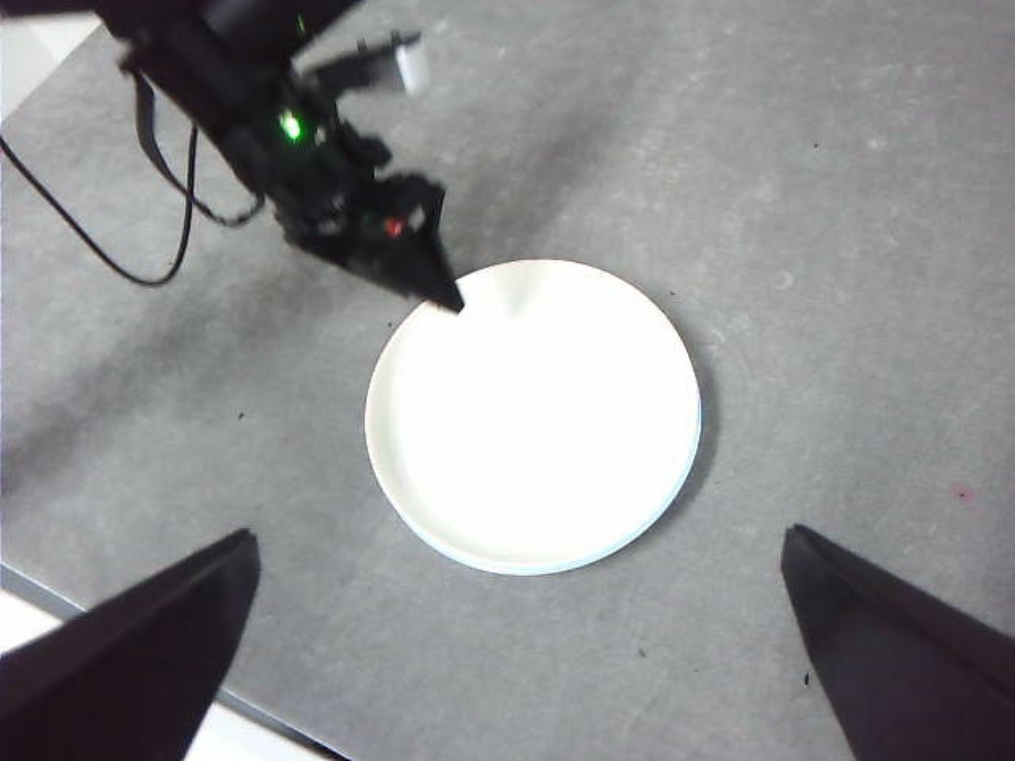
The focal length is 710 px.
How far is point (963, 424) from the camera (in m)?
0.407
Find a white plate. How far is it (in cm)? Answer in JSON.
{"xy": [533, 416], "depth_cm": 46.0}
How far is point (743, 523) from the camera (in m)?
0.403
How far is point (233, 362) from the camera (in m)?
0.527
